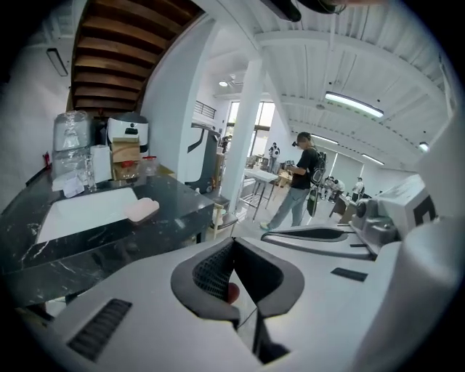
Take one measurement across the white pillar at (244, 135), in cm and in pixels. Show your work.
True span ~ 28.2 cm
Edge pixels: (233, 133), (251, 137)
Span in pixels = sqrt((251 - 233)**2 + (137 - 133)**2) = 18 px
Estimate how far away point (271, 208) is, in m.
2.553
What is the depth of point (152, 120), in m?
1.284
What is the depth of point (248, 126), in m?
1.499
